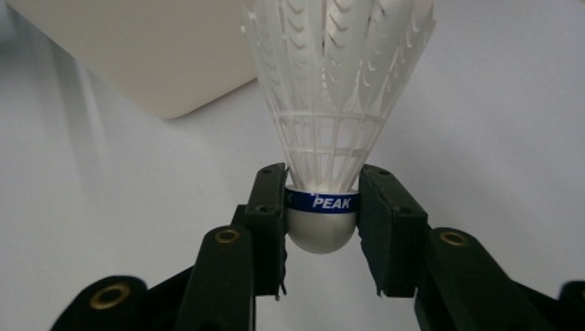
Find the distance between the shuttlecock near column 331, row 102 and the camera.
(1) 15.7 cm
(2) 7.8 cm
(2)
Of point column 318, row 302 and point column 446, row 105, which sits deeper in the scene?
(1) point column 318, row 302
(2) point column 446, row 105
(2)
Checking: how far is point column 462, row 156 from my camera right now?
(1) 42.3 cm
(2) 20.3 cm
(2)
